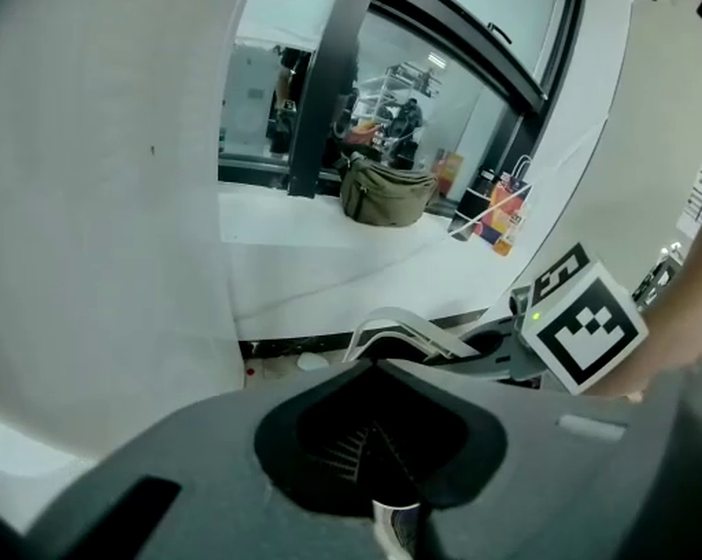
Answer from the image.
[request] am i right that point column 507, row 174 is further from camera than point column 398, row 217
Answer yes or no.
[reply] yes
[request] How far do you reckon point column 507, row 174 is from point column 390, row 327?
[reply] 73.9 centimetres
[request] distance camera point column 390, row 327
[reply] 66.1 centimetres
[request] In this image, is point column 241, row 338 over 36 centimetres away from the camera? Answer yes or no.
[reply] yes
